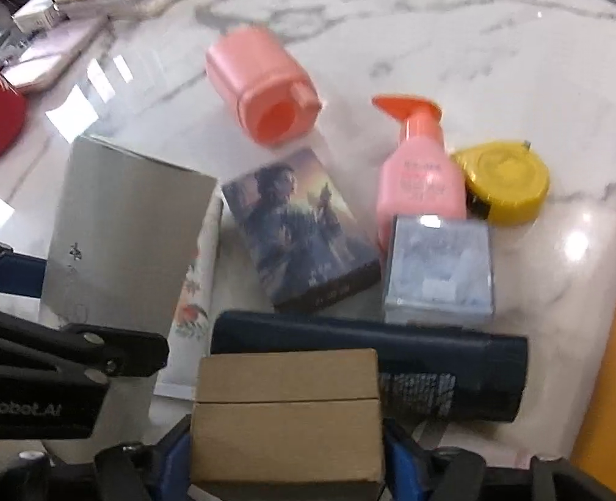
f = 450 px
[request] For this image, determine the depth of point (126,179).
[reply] Approximately 15.7 cm
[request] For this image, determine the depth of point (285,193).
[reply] Approximately 24.5 cm
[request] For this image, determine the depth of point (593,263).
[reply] Approximately 22.1 cm
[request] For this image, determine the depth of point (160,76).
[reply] Approximately 37.3 cm
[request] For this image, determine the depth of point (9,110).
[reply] Approximately 35.7 cm
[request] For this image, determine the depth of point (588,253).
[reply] Approximately 22.5 cm
